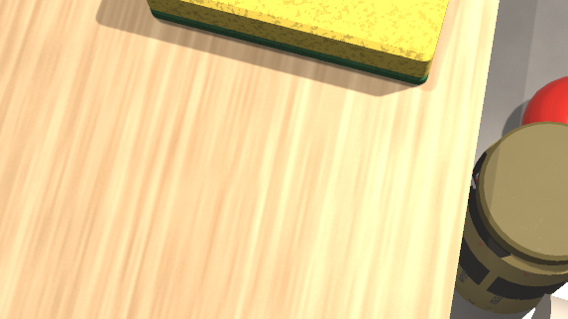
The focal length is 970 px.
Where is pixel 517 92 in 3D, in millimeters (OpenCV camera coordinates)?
(151, -43, 627)

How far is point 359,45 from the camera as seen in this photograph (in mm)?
332

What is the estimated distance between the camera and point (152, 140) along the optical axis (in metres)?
0.35

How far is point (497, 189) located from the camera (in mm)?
455

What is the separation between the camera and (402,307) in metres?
0.33

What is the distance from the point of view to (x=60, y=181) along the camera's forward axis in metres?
0.34

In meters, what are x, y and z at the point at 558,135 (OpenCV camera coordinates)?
(0.130, -0.012, 0.462)

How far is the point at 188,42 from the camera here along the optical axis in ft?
1.18

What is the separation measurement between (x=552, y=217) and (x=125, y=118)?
211mm

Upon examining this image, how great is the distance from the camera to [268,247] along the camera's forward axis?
0.34 m

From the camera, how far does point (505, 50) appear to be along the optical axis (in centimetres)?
63.6

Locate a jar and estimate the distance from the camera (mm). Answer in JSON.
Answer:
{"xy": [536, 215], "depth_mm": 451}
